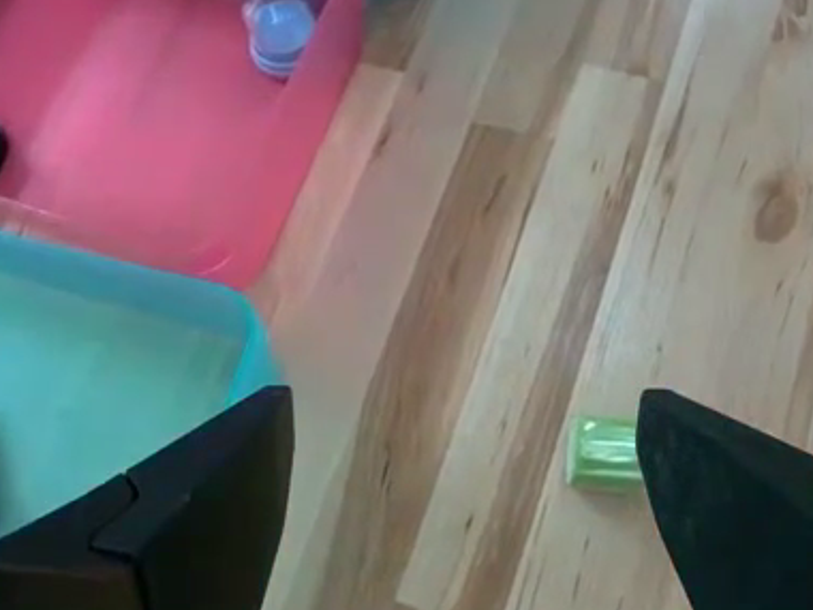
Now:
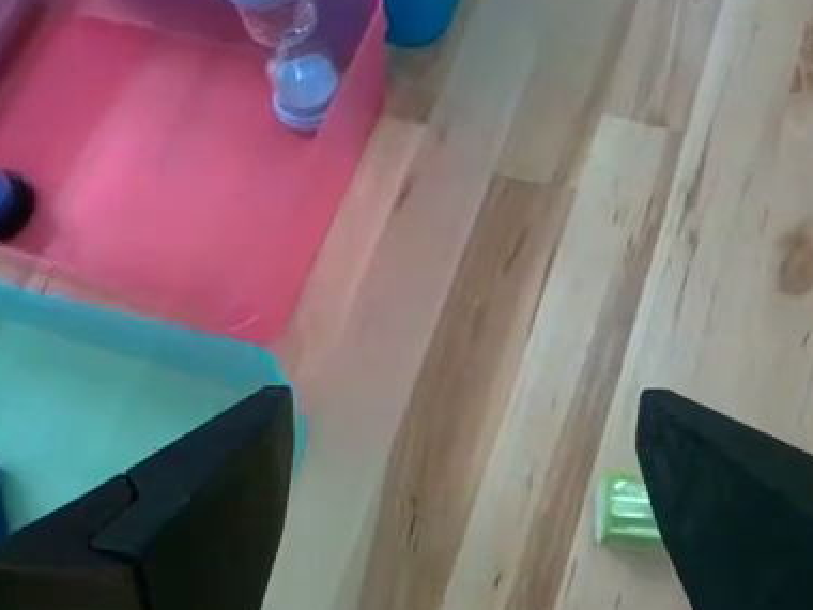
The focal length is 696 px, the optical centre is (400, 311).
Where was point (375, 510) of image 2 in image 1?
[349, 454]
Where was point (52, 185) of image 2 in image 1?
[25, 130]
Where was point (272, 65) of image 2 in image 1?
[248, 9]
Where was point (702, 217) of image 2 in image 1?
[680, 166]
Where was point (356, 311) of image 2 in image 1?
[332, 258]
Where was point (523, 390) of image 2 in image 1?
[497, 336]
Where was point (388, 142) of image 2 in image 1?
[365, 88]
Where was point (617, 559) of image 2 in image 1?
[585, 500]
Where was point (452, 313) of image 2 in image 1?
[428, 260]
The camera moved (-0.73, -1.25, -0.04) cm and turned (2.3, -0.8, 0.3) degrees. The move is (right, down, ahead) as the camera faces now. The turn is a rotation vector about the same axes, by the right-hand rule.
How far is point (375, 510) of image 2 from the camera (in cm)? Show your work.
Same point in image 1: (349, 454)
Lens distortion: small
With the camera's turn undone = (349, 454) rotated by (-2.3, 0.8, -0.3) degrees = (359, 483)
Disparity in y = 483 - 510 = -27 px
Pixels from centre = 483 - 311 = 172 px
Depth = (focal length * move down - pixels from centre * move ahead) / disparity = (696 * (-1.25) - 172 * (-0.04)) / (-27) = (-870 - (-6.88)) / (-27) = -863.12 / (-27) = 32.0 cm
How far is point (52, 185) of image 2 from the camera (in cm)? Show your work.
Same point in image 1: (25, 130)
Lens distortion: small
With the camera's turn undone = (25, 130) rotated by (-2.3, 0.8, -0.3) degrees = (40, 163)
Disparity in y = 163 - 185 = -22 px
Pixels from centre = 163 - 311 = -148 px
Depth = (focal length * move down - pixels from centre * move ahead) / disparity = (696 * (-1.25) - (-148) * (-0.04)) / (-22) = (-870 - 5.92) / (-22) = -875.92 / (-22) = 39.8 cm
